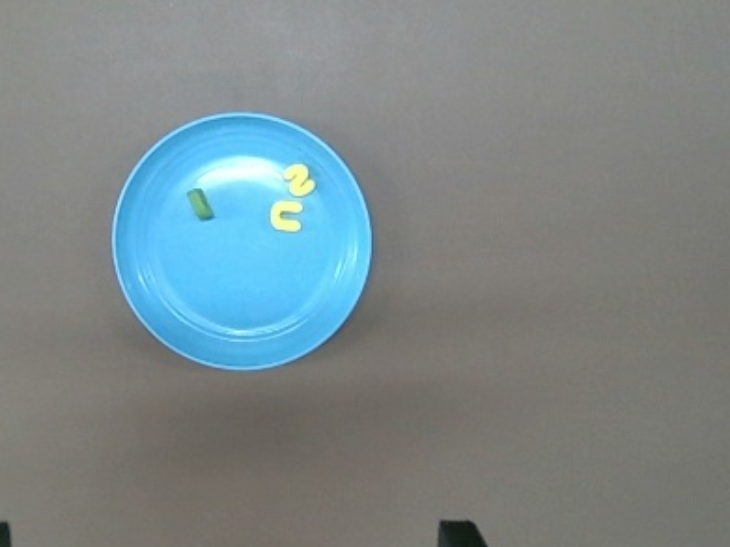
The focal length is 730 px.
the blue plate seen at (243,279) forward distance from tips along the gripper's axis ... 40.9 centimeters
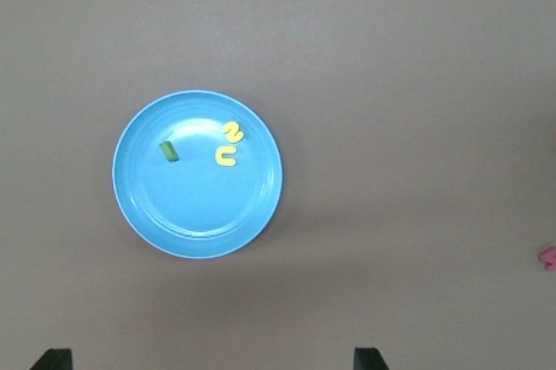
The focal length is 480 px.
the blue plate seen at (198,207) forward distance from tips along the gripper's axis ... 40.9 centimeters
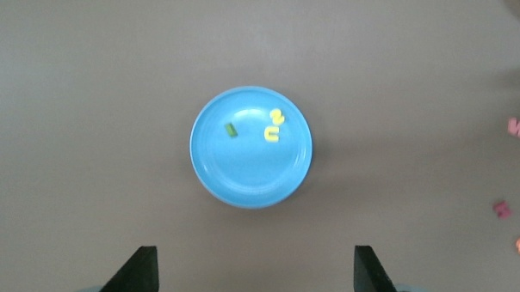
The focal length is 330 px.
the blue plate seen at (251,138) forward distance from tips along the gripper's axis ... 39.0 centimeters
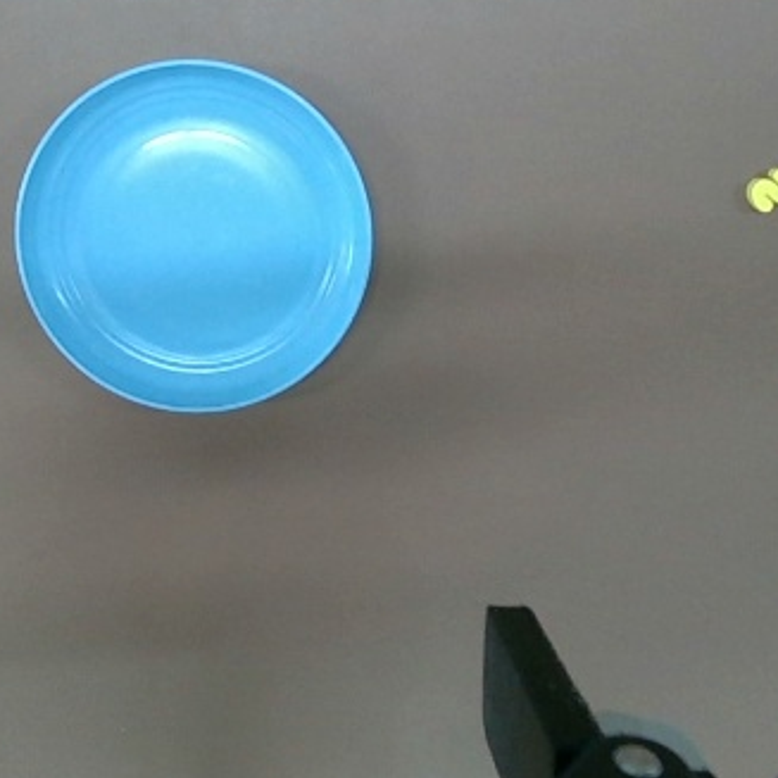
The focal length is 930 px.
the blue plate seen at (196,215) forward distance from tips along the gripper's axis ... 36.6 centimeters
